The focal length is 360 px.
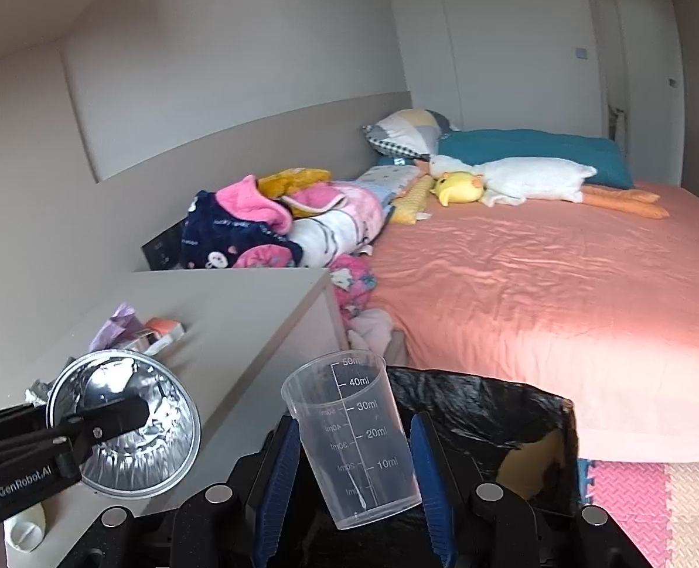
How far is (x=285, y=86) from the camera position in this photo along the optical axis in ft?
3.810

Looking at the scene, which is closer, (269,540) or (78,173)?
(269,540)

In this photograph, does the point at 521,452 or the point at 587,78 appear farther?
the point at 587,78

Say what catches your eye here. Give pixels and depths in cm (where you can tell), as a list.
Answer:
- black trash bag [483, 410]: 36.8 cm
- bed [559, 293]: 80.0 cm
- clear measuring cup [351, 440]

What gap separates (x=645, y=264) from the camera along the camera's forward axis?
82.0 centimetres

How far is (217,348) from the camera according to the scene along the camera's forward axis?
374 mm

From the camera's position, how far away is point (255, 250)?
0.650 m

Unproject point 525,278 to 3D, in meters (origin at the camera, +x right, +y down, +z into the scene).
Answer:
(0.469, -0.027, 0.883)

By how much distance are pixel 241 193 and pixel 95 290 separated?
1.207 feet

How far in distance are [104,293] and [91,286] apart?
36mm

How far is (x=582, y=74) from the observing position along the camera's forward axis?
197.7cm

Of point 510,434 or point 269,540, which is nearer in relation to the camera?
point 269,540

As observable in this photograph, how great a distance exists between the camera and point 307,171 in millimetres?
1049

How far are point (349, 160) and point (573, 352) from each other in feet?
4.343

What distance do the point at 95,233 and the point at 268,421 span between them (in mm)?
551

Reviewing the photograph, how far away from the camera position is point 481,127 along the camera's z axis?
2519 mm

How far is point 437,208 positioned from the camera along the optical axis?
4.562 feet

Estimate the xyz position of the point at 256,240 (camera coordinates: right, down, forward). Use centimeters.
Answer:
(-18.3, -8.9, 69.5)
